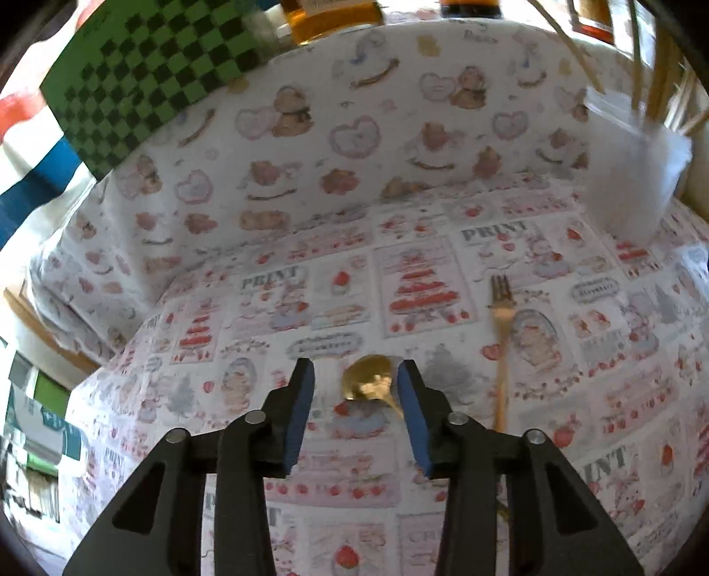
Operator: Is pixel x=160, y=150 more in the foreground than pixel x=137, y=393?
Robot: Yep
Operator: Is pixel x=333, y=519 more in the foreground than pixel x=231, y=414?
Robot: Yep
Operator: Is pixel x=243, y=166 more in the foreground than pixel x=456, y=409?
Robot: Nope
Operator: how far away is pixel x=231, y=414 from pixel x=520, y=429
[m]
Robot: 0.157
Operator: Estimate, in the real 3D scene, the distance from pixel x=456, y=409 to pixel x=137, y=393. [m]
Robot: 0.259
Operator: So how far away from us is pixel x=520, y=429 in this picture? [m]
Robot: 0.096
